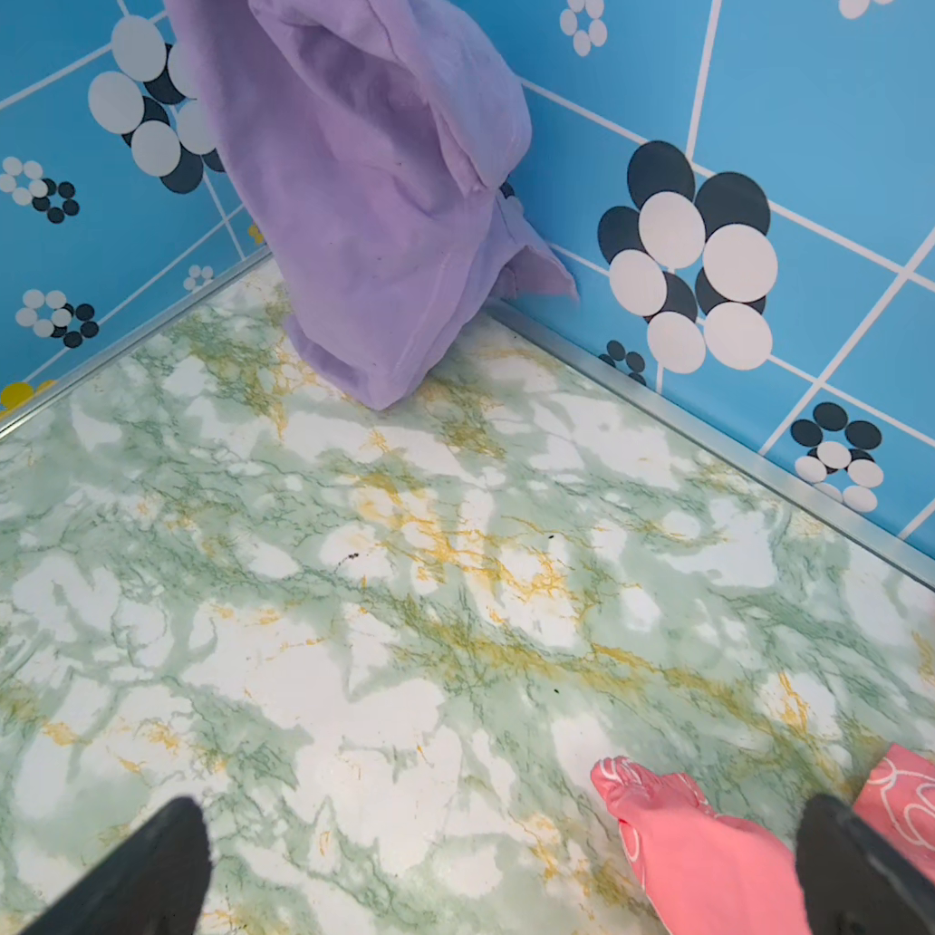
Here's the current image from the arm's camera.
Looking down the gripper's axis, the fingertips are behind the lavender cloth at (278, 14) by 29.9 cm.
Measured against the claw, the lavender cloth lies left.
